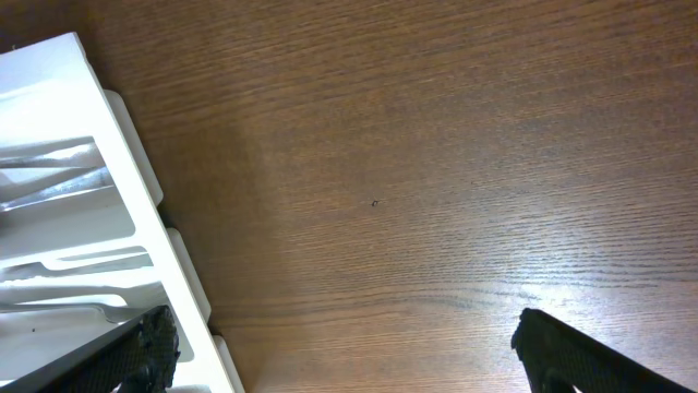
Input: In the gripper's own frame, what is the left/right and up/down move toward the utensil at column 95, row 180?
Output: 186 mm to the left / 27 mm down
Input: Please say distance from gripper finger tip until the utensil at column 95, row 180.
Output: ~252 mm
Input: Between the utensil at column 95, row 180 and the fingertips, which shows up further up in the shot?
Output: the utensil at column 95, row 180
